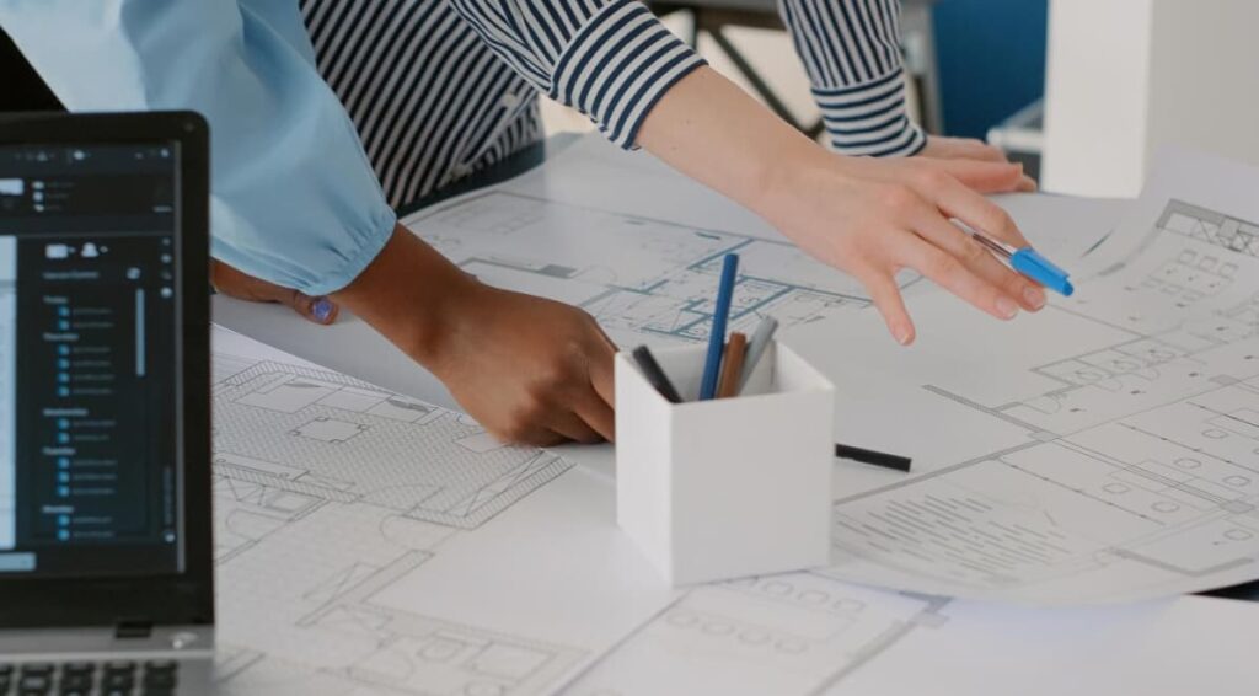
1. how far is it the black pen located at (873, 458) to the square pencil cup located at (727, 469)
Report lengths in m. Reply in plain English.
Around 0.14 m, point to point.
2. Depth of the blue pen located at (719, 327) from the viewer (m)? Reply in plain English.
About 1.30 m.
